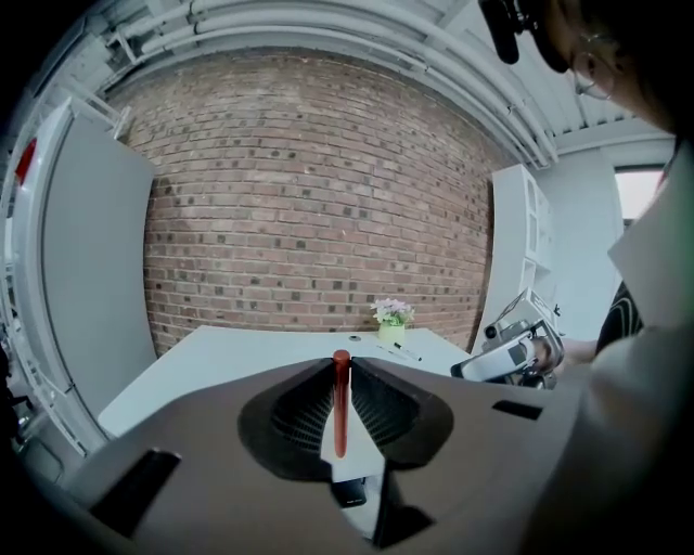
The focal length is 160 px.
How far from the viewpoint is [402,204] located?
2.682 ft

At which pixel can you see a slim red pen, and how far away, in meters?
(341, 417), 0.109 meters

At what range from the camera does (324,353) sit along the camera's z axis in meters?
0.588

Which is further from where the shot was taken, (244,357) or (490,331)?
(244,357)

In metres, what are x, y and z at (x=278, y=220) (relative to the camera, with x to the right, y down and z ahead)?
(-0.301, -0.250, 0.675)

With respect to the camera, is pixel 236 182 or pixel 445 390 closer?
pixel 445 390

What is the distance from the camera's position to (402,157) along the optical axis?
2.571 ft

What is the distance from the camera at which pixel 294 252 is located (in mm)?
711

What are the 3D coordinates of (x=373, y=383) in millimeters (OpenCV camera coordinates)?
(16, 61, 83)

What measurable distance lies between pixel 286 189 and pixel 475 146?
154.3cm

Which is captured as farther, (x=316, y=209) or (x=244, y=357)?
(x=316, y=209)

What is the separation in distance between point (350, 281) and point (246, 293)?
0.494 metres

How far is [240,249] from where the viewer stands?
0.648 m

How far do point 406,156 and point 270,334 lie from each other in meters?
1.183

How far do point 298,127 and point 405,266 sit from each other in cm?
91.6

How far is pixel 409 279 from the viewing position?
885mm

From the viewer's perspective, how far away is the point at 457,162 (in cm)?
89.0

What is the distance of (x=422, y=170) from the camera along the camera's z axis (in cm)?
82.5
